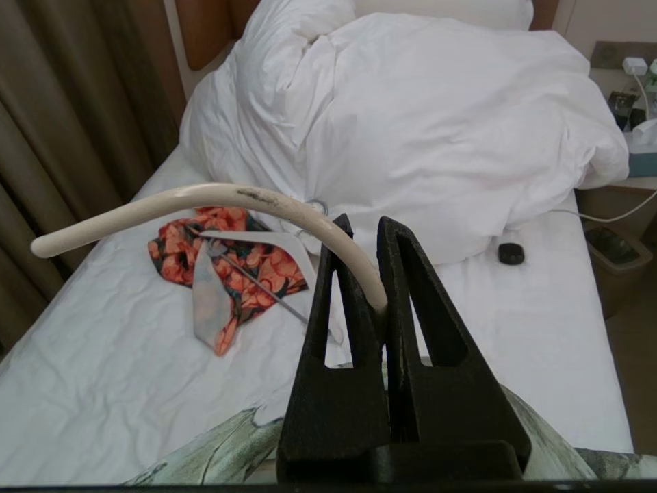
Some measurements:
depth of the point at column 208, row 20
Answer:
The depth is 1.47 m.
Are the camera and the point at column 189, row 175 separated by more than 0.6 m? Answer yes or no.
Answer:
Yes
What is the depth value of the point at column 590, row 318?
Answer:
It's roughly 0.91 m from the lens.
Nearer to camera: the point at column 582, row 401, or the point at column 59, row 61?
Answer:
It looks like the point at column 582, row 401 is nearer.
